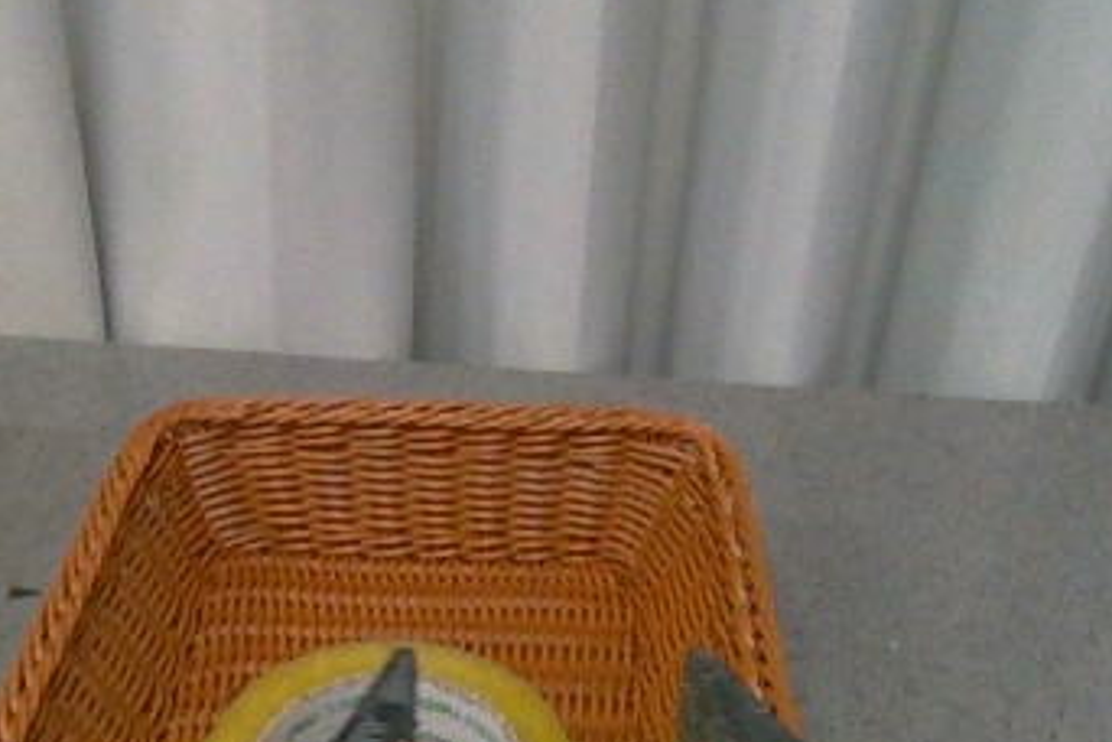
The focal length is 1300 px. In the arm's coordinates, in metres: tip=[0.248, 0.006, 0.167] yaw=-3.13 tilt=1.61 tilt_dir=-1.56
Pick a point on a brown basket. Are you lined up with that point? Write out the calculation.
Brown basket: pixel (577, 545)
Where the gripper would land, going straight down: below the picture
Offset right in the picture ≈ 0.055 m
Offset up in the picture ≈ 0.369 m
Picture right, in the arm's axes = (cos(yaw), sin(yaw)) = (cos(-3.13), sin(-3.13)) = (-1.000, -0.012)
Picture up, in the arm's axes = (-sin(yaw), cos(yaw)) = (0.012, -1.000)
Move = offset right × picture right + offset up × picture up = 0.055 × (-1.000, -0.012) + 0.369 × (0.012, -1.000) = (-0.051, -0.370) m
New position = tip + move = (0.248, 0.006) + (-0.051, -0.370) = (0.197, -0.364) m
Length of the move = √((-0.051)² + (-0.370)²) = 0.373 m
Lined up (within 0.02 m)? 0.373 ≥ 0.02, so no
